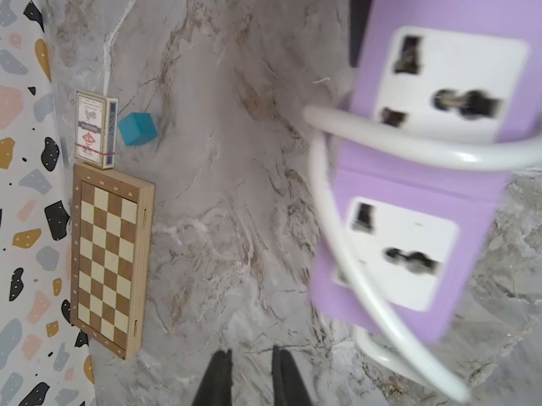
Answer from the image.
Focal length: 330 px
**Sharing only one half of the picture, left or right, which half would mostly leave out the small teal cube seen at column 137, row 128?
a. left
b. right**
b

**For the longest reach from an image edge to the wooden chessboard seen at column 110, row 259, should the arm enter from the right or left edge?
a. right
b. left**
a

